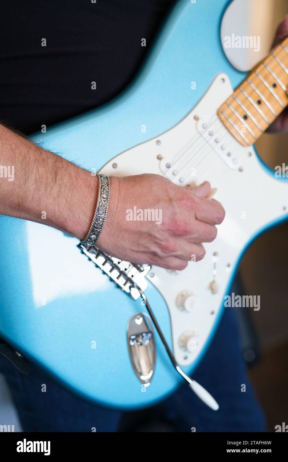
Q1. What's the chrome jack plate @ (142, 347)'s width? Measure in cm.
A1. Around 2.6 cm

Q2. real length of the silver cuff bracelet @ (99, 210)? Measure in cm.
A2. Around 5.9 cm

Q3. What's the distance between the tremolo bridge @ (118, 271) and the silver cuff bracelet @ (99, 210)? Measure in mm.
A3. Around 81 mm

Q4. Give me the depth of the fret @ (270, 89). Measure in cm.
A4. Around 55.2 cm

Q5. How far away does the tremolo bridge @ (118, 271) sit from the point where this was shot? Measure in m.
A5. Around 0.504 m

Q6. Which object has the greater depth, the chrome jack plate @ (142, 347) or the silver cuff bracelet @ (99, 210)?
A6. The chrome jack plate

